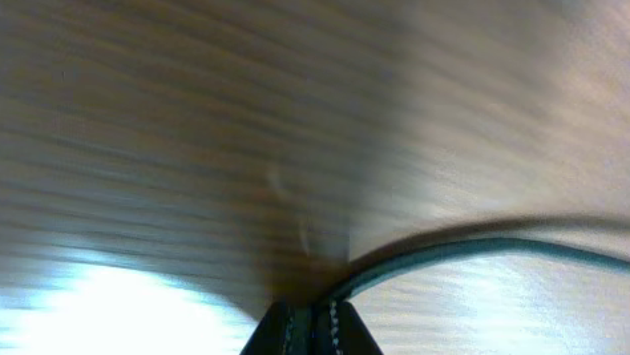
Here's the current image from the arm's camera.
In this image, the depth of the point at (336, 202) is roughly 8.4 cm.
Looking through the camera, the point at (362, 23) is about 6.7 cm away.
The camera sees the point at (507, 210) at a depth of 10.3 cm.
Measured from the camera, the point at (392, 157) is 8.3 cm away.
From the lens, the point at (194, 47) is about 6.1 cm away.
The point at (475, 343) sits 13.2 cm from the camera.
